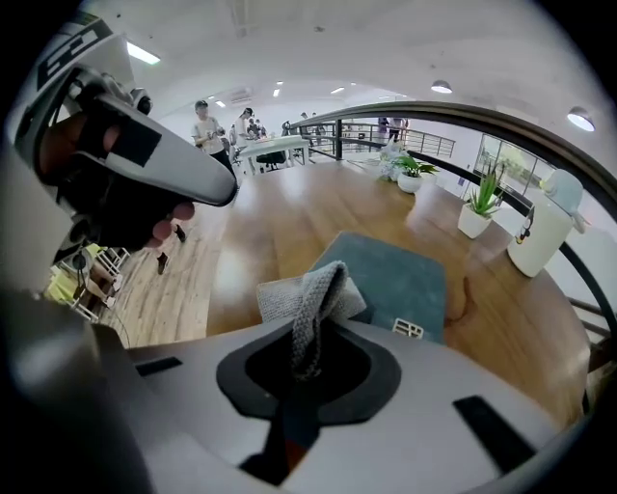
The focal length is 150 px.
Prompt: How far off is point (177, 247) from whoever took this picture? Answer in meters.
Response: 1.459 m.

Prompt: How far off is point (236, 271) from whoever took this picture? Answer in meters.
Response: 0.180 m.

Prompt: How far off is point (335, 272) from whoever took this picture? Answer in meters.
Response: 0.097 m.

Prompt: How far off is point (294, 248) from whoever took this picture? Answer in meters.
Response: 0.205 m.

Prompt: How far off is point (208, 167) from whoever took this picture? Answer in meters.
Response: 0.067 m.

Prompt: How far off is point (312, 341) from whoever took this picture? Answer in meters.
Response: 0.082 m.

